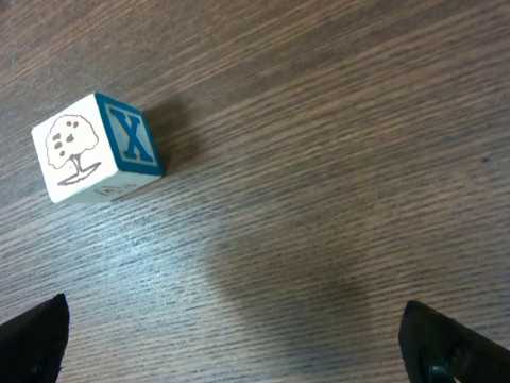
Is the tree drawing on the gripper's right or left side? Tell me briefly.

Left for the tree drawing.

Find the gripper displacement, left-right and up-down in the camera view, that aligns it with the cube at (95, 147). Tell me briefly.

The offset is 4.7 cm left and 3.6 cm up.

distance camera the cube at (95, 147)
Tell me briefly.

Maybe 11.6 cm.

